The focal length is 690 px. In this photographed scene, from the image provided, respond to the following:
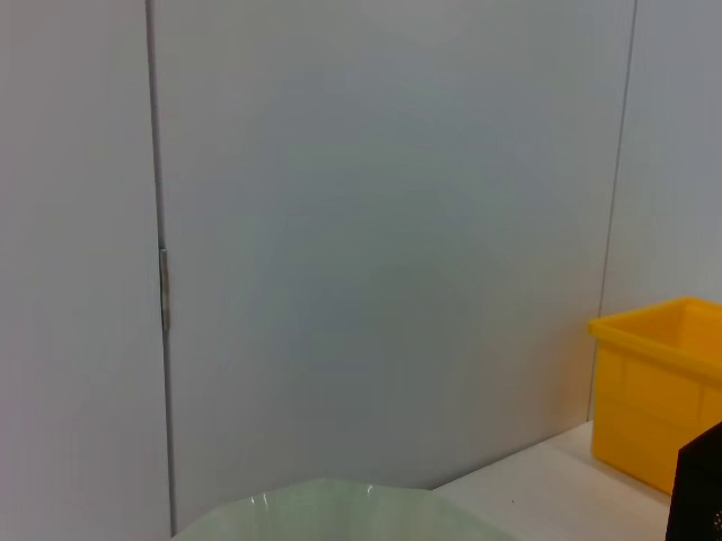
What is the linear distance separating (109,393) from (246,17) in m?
0.210

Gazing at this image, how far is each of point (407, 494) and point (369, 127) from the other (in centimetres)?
22.4

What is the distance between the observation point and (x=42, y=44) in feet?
1.013

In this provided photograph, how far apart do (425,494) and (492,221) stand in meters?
0.203

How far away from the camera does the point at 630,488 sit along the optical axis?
535 mm

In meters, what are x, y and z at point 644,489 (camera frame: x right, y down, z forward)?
(0.224, 0.166, 0.534)

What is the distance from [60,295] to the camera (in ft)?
1.107

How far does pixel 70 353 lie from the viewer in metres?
0.347

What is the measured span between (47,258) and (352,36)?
208mm

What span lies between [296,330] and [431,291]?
11.2cm

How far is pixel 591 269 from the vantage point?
594 millimetres

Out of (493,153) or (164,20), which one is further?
(493,153)

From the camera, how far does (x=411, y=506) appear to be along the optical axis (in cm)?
41.2

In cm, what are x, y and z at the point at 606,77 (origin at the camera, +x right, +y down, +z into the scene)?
(20.0, -15.6, 54.9)

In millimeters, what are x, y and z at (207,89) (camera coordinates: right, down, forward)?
(-75, -95, 356)

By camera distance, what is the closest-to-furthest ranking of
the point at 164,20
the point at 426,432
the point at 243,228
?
the point at 164,20 → the point at 243,228 → the point at 426,432

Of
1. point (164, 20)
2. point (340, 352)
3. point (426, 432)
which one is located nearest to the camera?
point (164, 20)

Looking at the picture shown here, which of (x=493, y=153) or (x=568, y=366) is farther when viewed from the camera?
(x=568, y=366)

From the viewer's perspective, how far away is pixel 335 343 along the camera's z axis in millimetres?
444

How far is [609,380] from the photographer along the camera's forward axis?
1.782 feet

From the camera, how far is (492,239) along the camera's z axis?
0.510m

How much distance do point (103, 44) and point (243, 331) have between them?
17.0 centimetres
